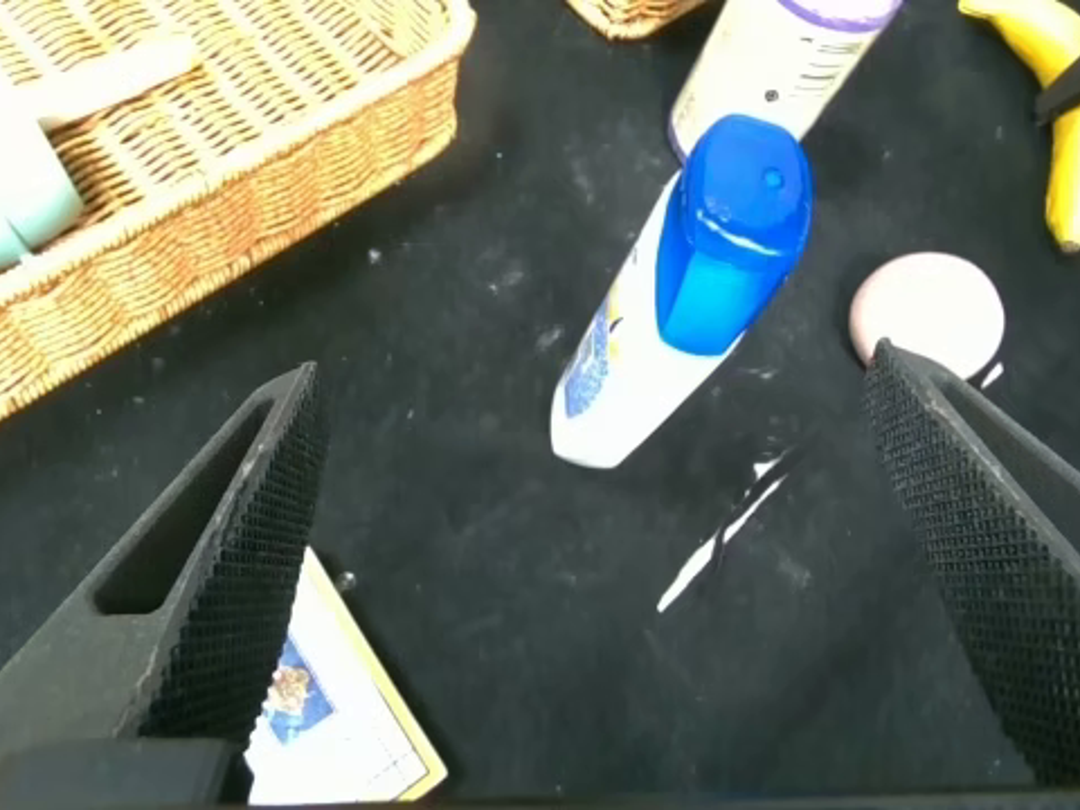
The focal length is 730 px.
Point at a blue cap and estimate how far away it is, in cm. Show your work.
Location: (739, 210)
Edges: (679, 346), (780, 128)
Size in pixels = √((780 − 679)² + (346 − 128)²) = 240 px
Real size ≈ 6.1 cm
Depth = focal length × real size / size in pixels = 730 × 6.1 / 240 = 18.6 cm
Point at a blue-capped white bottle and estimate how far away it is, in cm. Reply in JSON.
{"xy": [714, 257], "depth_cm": 17.5}
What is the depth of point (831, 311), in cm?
37.2
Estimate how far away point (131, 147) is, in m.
0.32
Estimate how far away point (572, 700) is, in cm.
28.2
